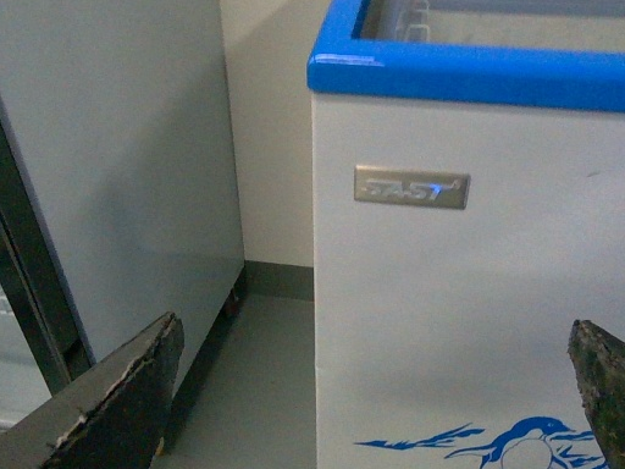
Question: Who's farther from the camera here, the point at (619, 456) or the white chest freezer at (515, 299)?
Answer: the white chest freezer at (515, 299)

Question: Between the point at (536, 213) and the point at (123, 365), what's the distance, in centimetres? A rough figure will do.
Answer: ~28 centimetres

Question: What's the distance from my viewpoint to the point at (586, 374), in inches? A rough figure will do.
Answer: ~4 inches

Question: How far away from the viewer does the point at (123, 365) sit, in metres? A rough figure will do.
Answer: ~0.08 metres

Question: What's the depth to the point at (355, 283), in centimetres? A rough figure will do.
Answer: ~36 centimetres

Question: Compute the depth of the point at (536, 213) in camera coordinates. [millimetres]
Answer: ~304 millimetres

